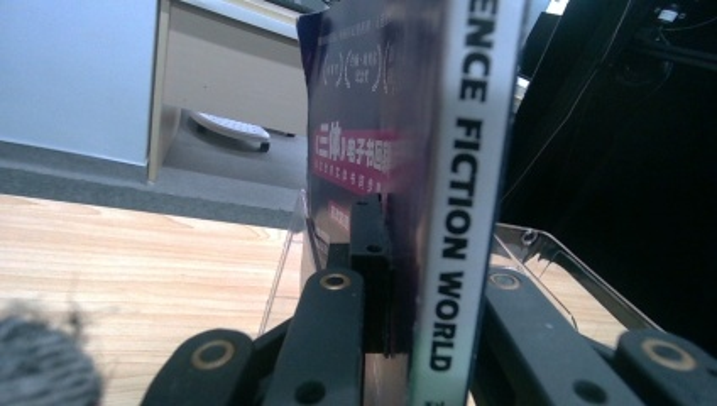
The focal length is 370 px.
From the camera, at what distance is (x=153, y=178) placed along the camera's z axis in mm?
1429

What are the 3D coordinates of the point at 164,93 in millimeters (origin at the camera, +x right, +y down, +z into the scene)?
(-691, -390, 1299)

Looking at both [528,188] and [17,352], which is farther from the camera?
[528,188]

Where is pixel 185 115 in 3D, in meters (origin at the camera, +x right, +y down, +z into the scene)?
(-0.934, -0.470, 1.963)

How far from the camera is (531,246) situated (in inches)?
13.42

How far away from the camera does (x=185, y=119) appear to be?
6.383 ft

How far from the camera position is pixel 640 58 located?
1.19 metres

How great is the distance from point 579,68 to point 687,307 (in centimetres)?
84.1

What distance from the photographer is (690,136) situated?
113.9 cm

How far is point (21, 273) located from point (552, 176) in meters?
1.61

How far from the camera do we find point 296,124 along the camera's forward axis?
145.9 cm

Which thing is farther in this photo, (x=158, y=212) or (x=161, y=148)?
(x=161, y=148)

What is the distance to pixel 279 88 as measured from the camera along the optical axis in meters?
1.37

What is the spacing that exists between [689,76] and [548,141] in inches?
17.01

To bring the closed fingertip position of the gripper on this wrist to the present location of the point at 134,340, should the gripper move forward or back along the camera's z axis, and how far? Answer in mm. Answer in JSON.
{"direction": "forward", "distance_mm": 154}

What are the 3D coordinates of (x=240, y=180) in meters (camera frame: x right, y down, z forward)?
(-0.533, -0.105, 1.654)

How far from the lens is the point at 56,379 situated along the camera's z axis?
0.754ft

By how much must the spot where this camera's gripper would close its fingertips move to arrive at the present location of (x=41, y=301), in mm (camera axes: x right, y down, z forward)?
(-244, 65, 155)

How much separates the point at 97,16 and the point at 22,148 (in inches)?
21.58

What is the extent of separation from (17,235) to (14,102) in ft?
4.14

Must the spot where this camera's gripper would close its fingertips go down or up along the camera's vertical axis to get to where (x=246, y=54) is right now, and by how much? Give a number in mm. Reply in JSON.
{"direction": "up", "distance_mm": 526}

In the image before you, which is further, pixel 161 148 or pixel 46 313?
pixel 161 148

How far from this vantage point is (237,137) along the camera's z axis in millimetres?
1849

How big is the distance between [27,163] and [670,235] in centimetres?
216.8

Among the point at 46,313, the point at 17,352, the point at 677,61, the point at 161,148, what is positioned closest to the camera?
the point at 17,352

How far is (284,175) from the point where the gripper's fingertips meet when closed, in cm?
175.3

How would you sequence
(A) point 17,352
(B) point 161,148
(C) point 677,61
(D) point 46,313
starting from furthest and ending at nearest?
(B) point 161,148 > (C) point 677,61 > (D) point 46,313 > (A) point 17,352
